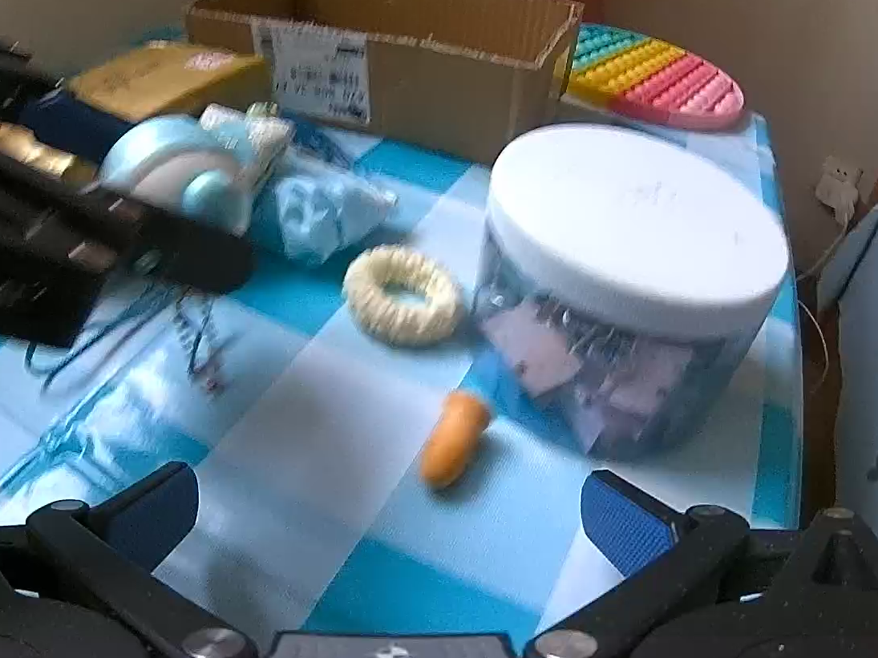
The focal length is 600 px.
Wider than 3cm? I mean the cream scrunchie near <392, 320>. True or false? true
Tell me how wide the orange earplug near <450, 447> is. Probably around 1.4cm.
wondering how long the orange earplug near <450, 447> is around 3.0cm
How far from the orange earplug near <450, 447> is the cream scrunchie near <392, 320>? Looks like 5.7cm.
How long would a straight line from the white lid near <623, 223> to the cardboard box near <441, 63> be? Just about 16.4cm.
